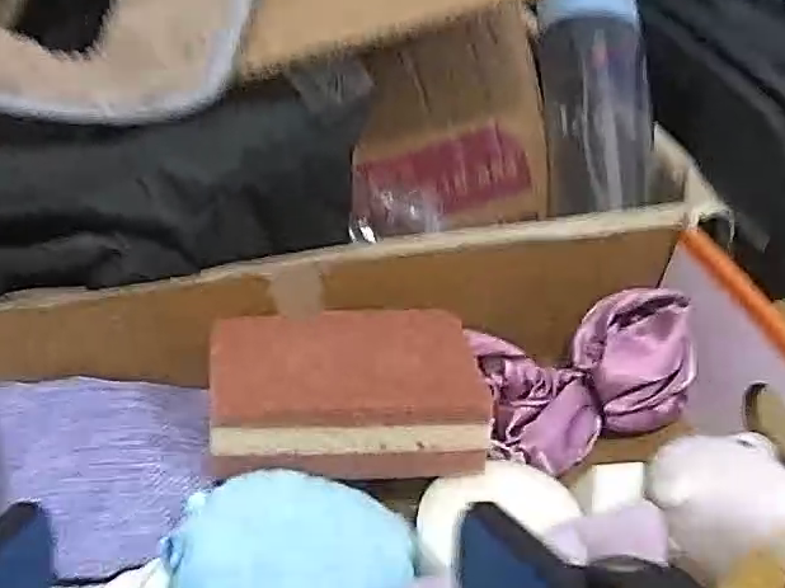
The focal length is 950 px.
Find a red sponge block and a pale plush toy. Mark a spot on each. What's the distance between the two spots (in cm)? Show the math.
Red sponge block: at (348, 394), depth ≈ 32.4 cm
Pale plush toy: at (746, 495), depth ≈ 29.2 cm
Difference across the image ≈ 14.2 cm
Depth difference = 32.4 - 29.2 = 3.2 cm
Straight-line distance = sqrt(difference across the image^2 + depth difference^2) = sqrt(14.2^2 + 3.2^2) = 14.6 cm
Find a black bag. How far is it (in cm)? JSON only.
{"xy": [758, 102], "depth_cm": 46.5}
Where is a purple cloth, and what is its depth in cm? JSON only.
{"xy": [98, 457], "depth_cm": 33.9}
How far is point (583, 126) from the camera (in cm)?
54.3
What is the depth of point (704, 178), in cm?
52.1
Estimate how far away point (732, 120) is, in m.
0.486
